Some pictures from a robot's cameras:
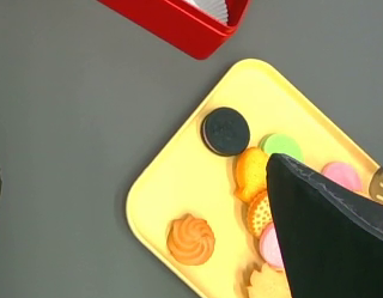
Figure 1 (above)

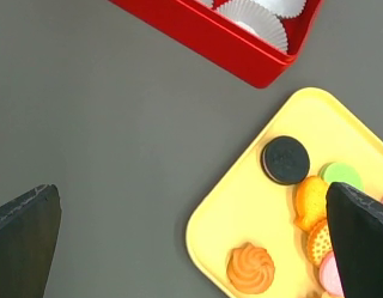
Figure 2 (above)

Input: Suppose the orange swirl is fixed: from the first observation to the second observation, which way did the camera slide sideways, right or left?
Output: left
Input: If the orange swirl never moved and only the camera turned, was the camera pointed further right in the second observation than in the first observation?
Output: no
